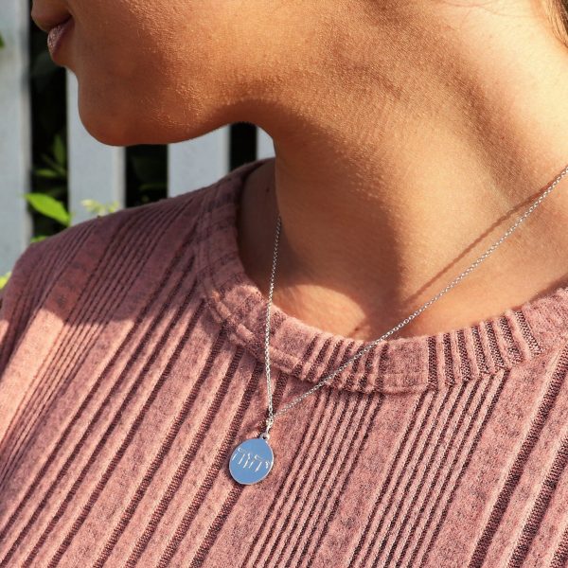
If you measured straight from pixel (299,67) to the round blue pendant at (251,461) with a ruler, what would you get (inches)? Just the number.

5.6

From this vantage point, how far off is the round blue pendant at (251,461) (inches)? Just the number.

20.7

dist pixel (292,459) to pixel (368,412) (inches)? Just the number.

1.3

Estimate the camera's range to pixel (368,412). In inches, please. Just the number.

20.2

